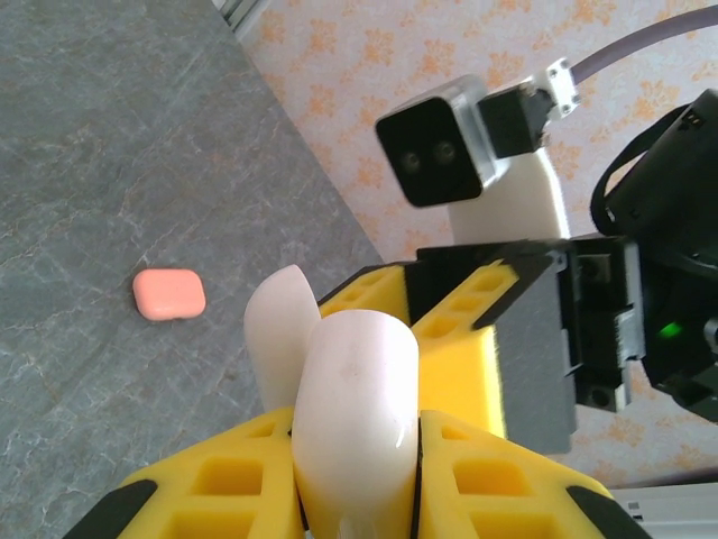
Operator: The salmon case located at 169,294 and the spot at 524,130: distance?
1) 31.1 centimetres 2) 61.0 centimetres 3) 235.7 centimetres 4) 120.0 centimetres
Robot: 1
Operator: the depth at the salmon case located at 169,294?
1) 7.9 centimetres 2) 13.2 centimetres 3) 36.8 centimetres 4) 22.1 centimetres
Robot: 3
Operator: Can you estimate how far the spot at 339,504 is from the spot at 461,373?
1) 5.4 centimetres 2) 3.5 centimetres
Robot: 1
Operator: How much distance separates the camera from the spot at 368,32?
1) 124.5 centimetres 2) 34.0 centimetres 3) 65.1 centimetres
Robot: 3
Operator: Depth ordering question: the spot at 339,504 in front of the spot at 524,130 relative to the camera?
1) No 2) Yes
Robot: 2
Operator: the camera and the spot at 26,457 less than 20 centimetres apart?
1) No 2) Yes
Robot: 1
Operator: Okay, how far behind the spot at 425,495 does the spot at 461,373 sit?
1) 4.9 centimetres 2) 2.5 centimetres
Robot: 1
